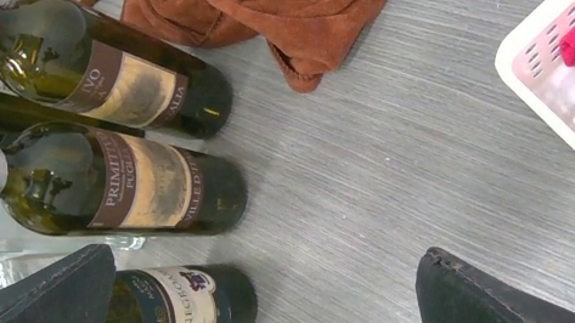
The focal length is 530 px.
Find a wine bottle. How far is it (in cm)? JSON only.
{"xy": [82, 180], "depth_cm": 31.9}
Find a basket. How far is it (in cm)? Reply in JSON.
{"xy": [547, 83], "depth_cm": 35.1}
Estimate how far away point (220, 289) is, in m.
0.420
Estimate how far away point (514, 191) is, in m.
0.368
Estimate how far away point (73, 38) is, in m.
0.333
